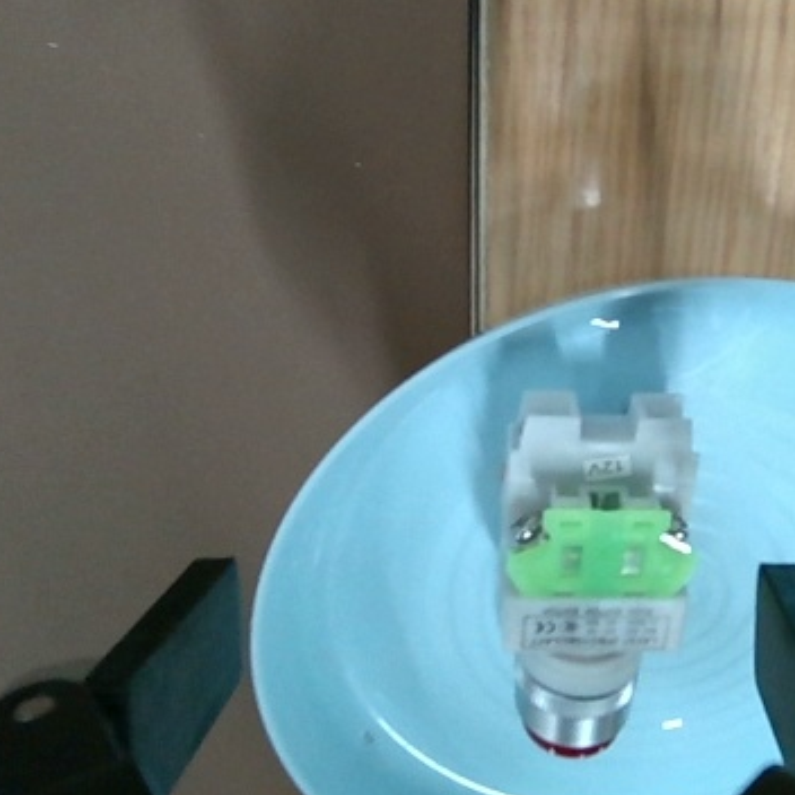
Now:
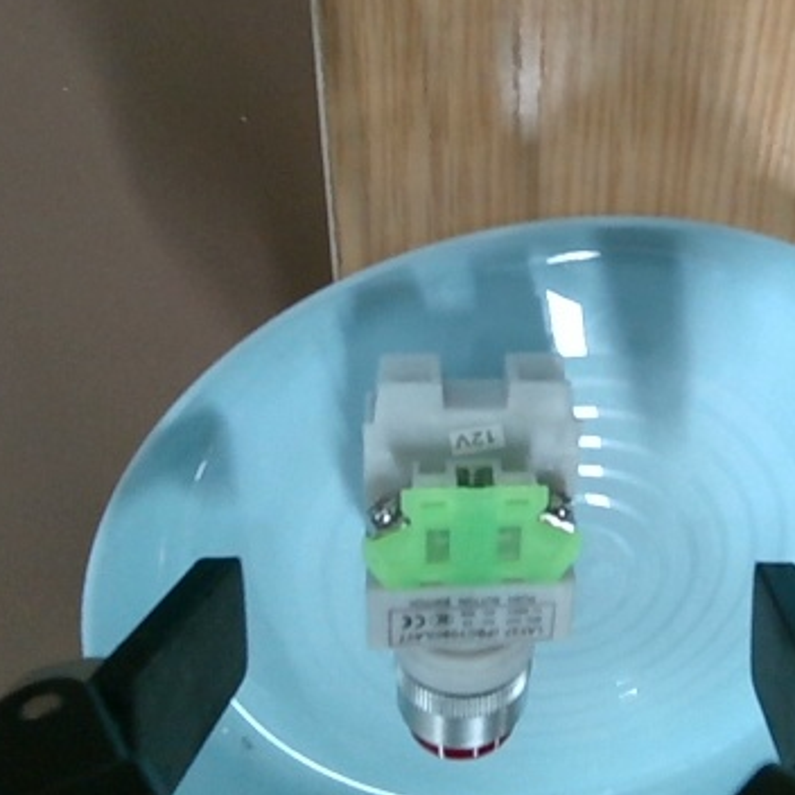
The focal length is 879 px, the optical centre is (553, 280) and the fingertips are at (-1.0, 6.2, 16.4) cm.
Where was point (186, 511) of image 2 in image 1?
[340, 524]
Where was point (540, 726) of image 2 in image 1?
[643, 732]
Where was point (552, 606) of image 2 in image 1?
[666, 619]
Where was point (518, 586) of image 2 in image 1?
[638, 599]
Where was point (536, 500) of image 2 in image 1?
[659, 523]
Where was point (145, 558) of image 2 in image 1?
[303, 564]
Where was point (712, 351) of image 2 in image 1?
out of view
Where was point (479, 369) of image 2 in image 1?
[606, 406]
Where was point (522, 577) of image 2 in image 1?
[642, 591]
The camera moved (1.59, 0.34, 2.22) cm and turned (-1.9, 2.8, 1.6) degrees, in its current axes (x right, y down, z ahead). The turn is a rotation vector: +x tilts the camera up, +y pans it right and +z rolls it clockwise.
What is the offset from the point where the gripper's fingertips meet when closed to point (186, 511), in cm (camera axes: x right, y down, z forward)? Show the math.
Same point in image 1: (340, 524)
Lens distortion: small
Corrected for the turn = (340, 524) rotated by (1.9, -2.8, -1.6) degrees = (303, 502)
Parallax in x = 303 - 186 = 117 px
Pixels from centre = 303 - 553 = -250 px
Depth = (focal length * move right - pixels from centre * move ahead) / parallax = (879 * 1.59 - (-250) * 2.22) / 117 = (1397.61 - (-555)) / 117 = 1952.61 / 117 = 16.7 cm
Right of the camera = (x - centre x) * depth / focal length = (186 - 553) * 16.7 / 879 = -7.0 cm
Down from the camera = (y - centre y) * depth / focal length = (511 - 280) * 16.7 / 879 = 4.4 cm
From the fingertips = (right, down, depth) - fingertips = (-7.0, 4.4, 16.7) - (-1.0, 6.2, 16.4) = (-6.0, -1.8, 0.3) cm
Is that point where the fingertips would close? no
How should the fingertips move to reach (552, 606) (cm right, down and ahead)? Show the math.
Same point in image 1: (666, 619)
Lens distortion: small
Corrected for the turn = (666, 619) rotated by (1.9, -2.8, -1.6) degrees = (630, 582)
Parallax in x = 630 - 552 = 78 px
Pixels from centre = 630 - 553 = 77 px
Depth = (focal length * move right - pixels from centre * move ahead) / parallax = (879 * 1.59 - 77 * 2.22) / 78 = (1397.61 - 170.94) / 78 = 1226.67 / 78 = 15.7 cm
Right of the camera = (x - centre x) * depth / focal length = (552 - 553) * 15.7 / 879 = 0.0 cm
Down from the camera = (y - centre y) * depth / focal length = (606 - 280) * 15.7 / 879 = 5.8 cm
From the fingertips = (right, down, depth) - fingertips = (0.0, 5.8, 15.7) - (-1.0, 6.2, 16.4) = (1.0, -0.4, -0.7) cm
Is that point where the fingertips would close? yes
